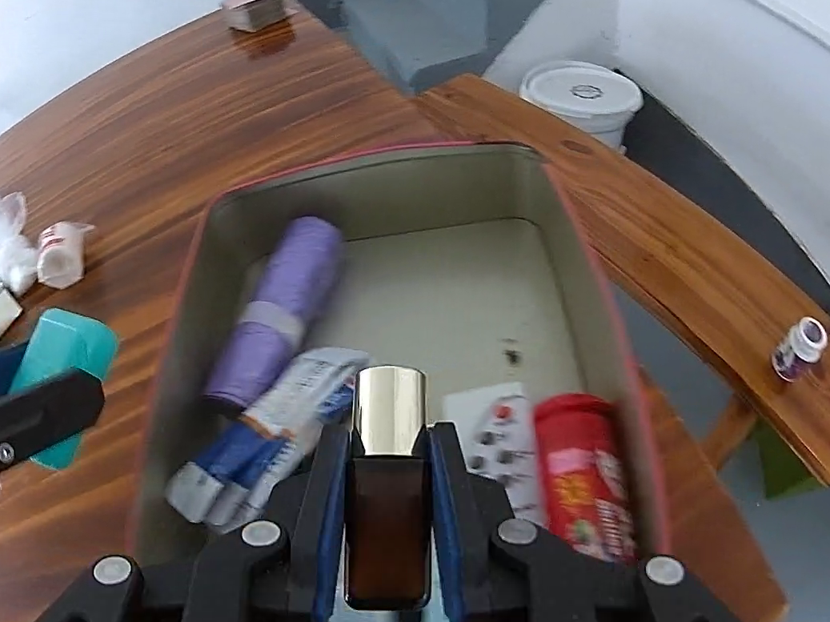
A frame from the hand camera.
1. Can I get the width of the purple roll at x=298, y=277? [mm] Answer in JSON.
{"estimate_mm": 30}
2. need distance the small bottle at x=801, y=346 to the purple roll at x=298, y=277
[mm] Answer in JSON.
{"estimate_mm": 554}
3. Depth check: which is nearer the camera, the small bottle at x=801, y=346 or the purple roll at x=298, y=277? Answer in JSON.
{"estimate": "purple roll"}
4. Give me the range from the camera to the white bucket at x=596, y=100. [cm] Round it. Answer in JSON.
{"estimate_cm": 104}
